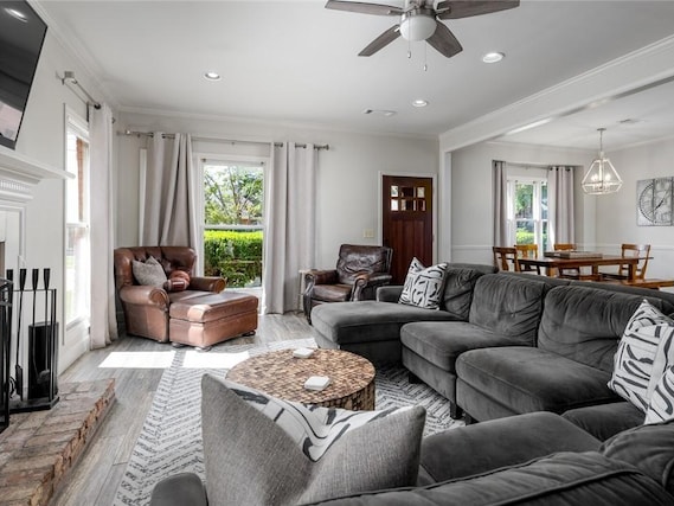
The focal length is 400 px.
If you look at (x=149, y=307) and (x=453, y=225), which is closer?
(x=149, y=307)

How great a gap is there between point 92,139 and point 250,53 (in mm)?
1833

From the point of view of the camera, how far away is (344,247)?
5.63 meters

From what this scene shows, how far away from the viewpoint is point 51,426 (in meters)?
2.04

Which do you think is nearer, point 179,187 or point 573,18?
point 573,18

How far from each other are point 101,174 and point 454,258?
16.5 ft

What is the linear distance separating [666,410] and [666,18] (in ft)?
10.2

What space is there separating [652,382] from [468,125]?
487 cm

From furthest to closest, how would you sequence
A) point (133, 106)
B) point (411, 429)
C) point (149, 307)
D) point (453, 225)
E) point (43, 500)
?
1. point (453, 225)
2. point (133, 106)
3. point (149, 307)
4. point (43, 500)
5. point (411, 429)

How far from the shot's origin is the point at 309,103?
16.1 feet

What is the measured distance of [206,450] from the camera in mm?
753

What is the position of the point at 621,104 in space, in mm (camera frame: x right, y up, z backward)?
(3447, 1794, -4774)

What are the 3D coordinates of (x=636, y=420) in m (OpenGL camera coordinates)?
(1.12, -0.62, -1.47)

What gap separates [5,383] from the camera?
79.1 inches

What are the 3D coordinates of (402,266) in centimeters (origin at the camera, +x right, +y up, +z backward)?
(104, -21, -635)

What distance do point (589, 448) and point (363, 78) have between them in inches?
148

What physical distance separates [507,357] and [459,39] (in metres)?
2.50

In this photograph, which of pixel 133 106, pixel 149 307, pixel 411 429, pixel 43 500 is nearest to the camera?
pixel 411 429

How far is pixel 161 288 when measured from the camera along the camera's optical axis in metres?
4.31

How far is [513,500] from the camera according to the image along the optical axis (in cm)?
50

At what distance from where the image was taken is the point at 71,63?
3.51 meters

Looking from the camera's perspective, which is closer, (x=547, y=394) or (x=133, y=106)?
(x=547, y=394)

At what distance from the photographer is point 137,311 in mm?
4329
